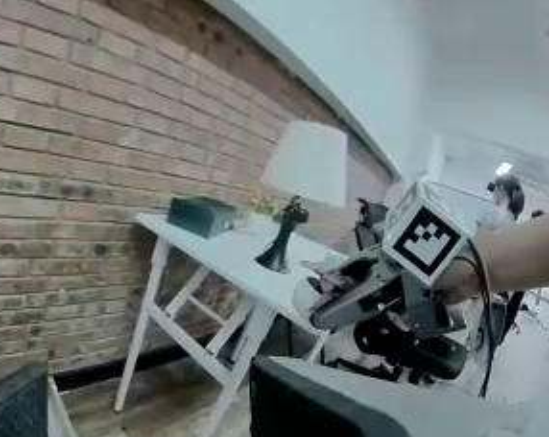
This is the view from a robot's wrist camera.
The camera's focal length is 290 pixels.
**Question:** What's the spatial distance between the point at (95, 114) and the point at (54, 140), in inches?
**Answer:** 5.3 inches

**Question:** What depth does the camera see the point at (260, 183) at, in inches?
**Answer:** 54.3 inches

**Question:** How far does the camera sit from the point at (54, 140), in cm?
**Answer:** 56.1 centimetres

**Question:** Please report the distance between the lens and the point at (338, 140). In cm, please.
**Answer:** 70.4 centimetres

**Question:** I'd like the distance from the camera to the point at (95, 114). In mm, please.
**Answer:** 634 millimetres

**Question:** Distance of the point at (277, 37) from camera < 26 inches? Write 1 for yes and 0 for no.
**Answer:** 0

